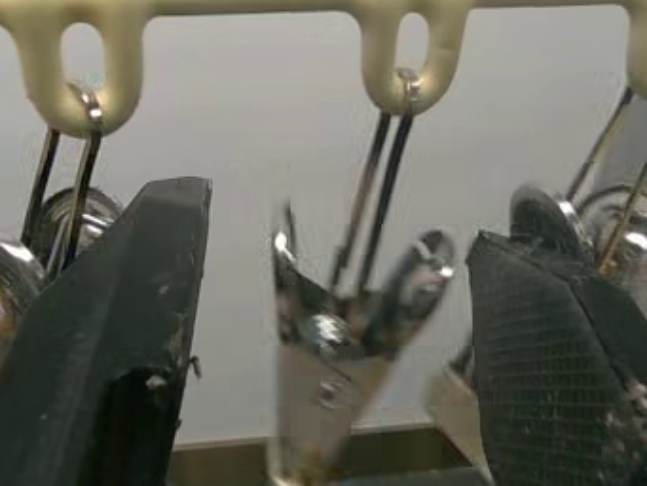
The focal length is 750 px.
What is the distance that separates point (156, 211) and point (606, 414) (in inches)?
2.06

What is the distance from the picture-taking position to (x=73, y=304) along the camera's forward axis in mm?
73

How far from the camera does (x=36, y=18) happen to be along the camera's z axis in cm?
11.9

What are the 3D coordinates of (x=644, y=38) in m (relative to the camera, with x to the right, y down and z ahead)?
(0.075, -0.047, 0.173)

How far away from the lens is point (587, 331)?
0.077 metres

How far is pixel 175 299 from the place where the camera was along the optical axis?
0.240 feet

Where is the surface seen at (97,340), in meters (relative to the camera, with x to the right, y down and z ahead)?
(-0.020, 0.009, 0.067)

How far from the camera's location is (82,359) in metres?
0.065

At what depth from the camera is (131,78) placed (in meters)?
0.138

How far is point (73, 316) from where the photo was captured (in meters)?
0.071

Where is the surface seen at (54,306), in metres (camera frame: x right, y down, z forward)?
(-0.027, 0.006, 0.073)

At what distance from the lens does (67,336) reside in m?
0.069

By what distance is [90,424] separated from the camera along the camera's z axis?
6.1cm
